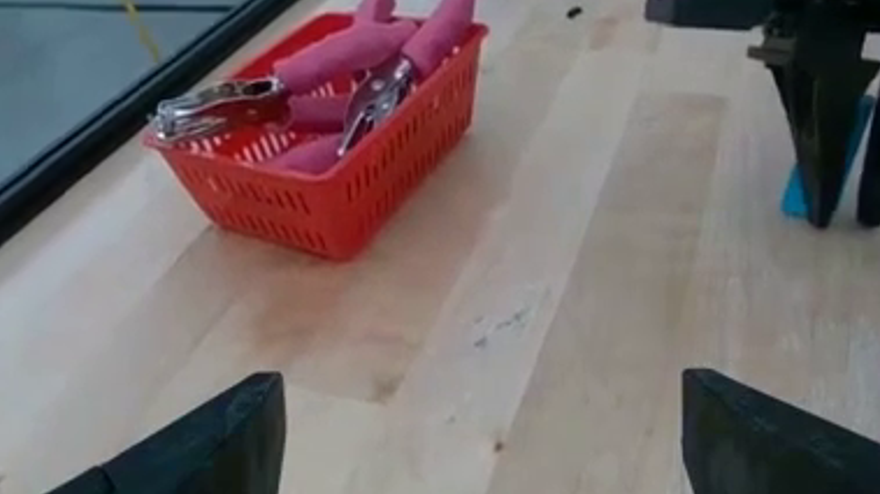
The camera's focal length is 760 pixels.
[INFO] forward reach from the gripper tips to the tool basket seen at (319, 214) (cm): 22
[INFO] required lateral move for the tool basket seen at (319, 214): left
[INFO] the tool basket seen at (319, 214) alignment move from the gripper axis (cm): left: 5, then down: 3
